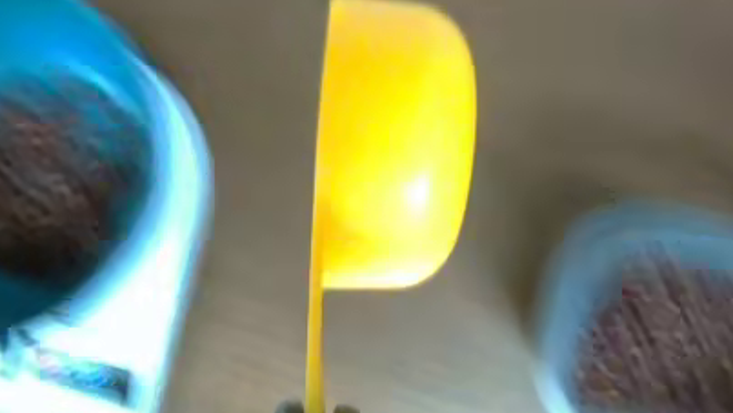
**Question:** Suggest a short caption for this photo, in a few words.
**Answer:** Yellow scoop held between two containers

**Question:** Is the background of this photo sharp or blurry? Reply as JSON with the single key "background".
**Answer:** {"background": "blurry"}

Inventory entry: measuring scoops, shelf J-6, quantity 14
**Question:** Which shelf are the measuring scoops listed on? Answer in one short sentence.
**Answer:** The measuring scoops are listed on shelf J-6.

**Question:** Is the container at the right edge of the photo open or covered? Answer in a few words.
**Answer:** Open at the top

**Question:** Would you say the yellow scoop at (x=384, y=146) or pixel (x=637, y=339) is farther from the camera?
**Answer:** pixel (x=637, y=339)

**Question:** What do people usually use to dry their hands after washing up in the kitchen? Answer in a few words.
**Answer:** A towel

